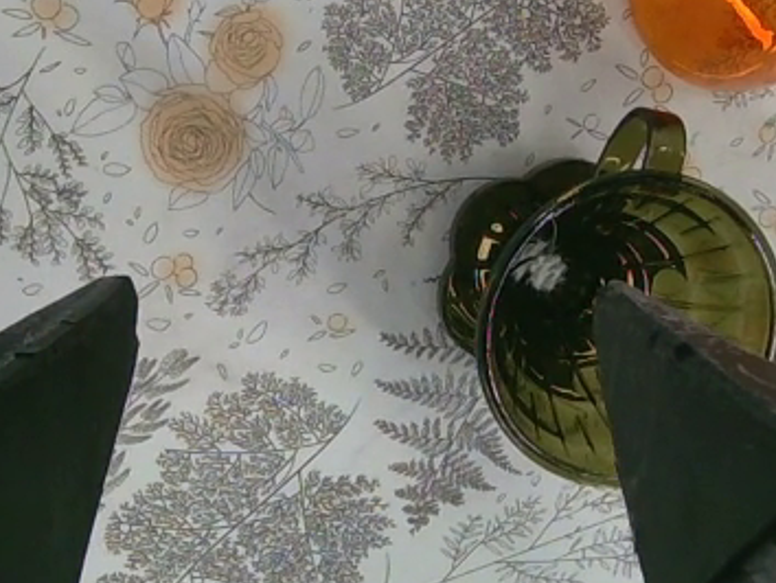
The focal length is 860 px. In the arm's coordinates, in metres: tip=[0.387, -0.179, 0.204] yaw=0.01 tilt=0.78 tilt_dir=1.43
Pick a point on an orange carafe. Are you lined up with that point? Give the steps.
Orange carafe: pixel (722, 12)
Spot straight below the gripper: (294, 192)
Error right in the picture ~ 0.154 m
Error up in the picture ~ 0.070 m
Picture right, in the arm's axes = (cos(yaw), sin(yaw)) = (cos(0.01), sin(0.01)) = (1.000, 0.010)
Picture up, in the arm's axes = (-sin(yaw), cos(yaw)) = (-0.010, 1.000)
Move = error right * picture right + error up * picture up = 0.154 * (1.000, 0.010) + 0.070 * (-0.010, 1.000) = (0.153, 0.072) m
New position = tip + move = (0.387, -0.179) + (0.153, 0.072) = (0.540, -0.107) m
Distance to move = sqrt(0.153**2 + 0.072**2) = 0.169 m
Lined up (within 0.02 m)? 0.169 >= 0.02, so no
